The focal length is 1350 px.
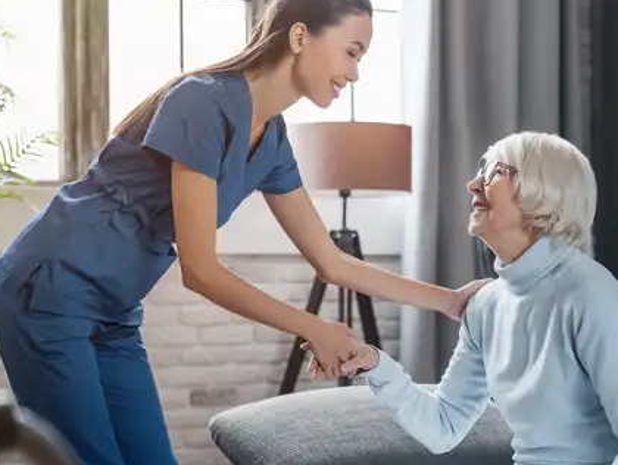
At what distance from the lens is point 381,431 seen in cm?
243

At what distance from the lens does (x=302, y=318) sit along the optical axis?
197 centimetres

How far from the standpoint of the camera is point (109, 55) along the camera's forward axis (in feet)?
13.9

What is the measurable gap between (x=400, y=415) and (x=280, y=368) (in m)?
2.21

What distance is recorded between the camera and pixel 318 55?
2.14 m

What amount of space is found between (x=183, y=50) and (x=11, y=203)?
0.83 m

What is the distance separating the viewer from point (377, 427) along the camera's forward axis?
8.00ft

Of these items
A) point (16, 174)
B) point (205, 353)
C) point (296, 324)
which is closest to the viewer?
point (296, 324)

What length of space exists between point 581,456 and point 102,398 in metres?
0.73

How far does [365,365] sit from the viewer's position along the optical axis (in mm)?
2050

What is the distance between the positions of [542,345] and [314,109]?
2.67 meters

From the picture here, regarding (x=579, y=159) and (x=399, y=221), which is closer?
(x=579, y=159)

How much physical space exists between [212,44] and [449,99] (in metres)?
0.81

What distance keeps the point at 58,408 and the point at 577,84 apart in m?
3.14

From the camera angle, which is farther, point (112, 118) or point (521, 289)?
point (112, 118)

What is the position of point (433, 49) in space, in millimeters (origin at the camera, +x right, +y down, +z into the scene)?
(408, -602, 4448)

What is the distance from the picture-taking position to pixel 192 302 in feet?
13.8

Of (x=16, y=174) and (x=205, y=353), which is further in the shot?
(x=205, y=353)

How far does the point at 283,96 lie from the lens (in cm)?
219

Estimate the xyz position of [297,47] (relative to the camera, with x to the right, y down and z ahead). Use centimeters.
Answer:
(-2, -29, 214)

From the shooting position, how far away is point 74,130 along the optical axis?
415cm

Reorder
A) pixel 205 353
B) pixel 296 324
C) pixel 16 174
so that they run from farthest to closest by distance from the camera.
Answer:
pixel 205 353 → pixel 16 174 → pixel 296 324

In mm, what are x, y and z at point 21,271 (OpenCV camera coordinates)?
(-445, 60, 2074)
